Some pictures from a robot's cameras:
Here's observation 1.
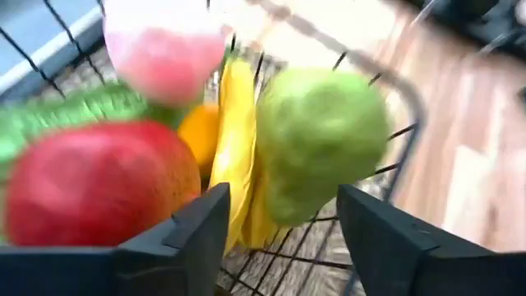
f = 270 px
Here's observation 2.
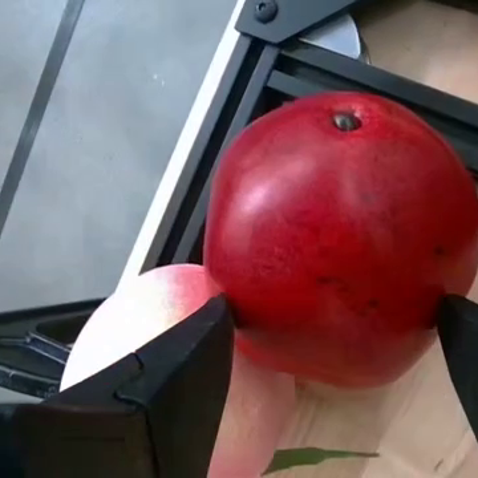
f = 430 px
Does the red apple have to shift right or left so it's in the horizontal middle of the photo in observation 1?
Right
